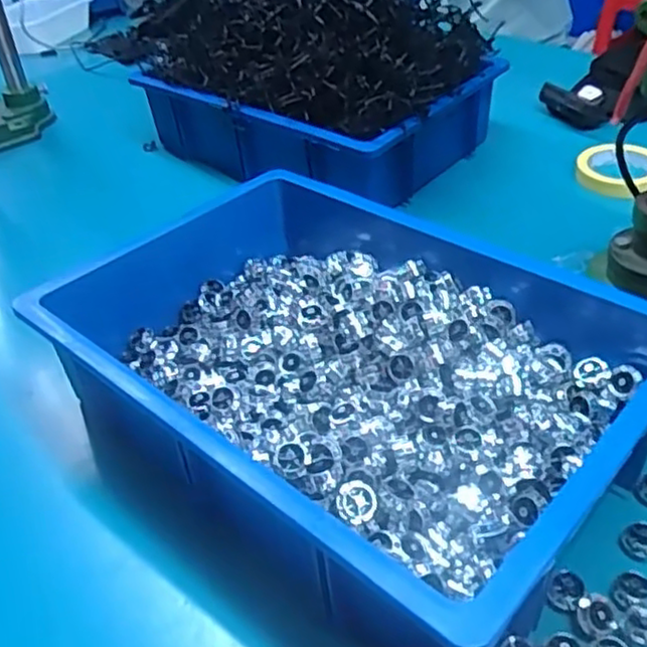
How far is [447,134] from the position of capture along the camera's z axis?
2.864 ft

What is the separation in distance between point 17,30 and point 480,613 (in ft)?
6.225

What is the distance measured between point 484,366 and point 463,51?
1.639 ft

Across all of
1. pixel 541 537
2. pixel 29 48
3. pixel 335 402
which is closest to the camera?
pixel 541 537

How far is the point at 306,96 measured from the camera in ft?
2.702

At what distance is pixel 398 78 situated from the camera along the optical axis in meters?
0.800

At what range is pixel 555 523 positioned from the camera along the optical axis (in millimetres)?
380

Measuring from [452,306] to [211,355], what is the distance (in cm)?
21.7

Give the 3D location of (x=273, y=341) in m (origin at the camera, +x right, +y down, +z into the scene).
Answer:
(-0.044, 0.016, 0.620)

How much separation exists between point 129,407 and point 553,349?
0.331m

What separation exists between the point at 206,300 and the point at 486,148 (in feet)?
1.792

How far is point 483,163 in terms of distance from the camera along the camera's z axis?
97.3 cm

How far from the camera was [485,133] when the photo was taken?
102.0 centimetres

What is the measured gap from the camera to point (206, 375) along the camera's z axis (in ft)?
2.034

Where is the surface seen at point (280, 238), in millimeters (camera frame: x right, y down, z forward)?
(-47, -92, 772)

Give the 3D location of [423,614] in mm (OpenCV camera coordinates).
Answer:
(48, 140, 350)

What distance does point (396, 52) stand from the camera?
0.815m

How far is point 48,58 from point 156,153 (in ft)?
2.734

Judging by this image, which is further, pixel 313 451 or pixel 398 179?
pixel 398 179

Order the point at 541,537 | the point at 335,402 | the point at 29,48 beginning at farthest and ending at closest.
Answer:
the point at 29,48 → the point at 335,402 → the point at 541,537

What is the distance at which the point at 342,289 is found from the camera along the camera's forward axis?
2.030 ft

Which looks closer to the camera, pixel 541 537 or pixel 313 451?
pixel 541 537

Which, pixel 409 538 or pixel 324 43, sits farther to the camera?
pixel 324 43
